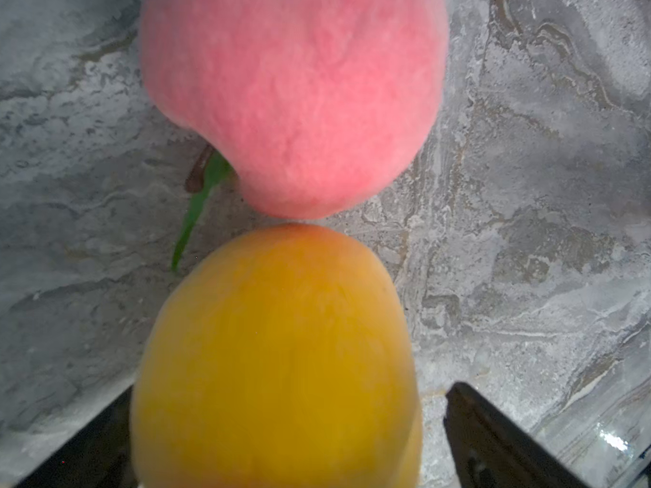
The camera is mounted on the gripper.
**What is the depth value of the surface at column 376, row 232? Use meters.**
~0.149 m

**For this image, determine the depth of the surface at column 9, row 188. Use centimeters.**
~8.7 cm

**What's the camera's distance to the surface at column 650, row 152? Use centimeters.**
~24.7 cm

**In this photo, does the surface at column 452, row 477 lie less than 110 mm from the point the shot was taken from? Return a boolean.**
false

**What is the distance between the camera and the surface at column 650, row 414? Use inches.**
~11.8 in

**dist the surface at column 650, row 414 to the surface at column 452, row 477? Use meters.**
~0.223 m

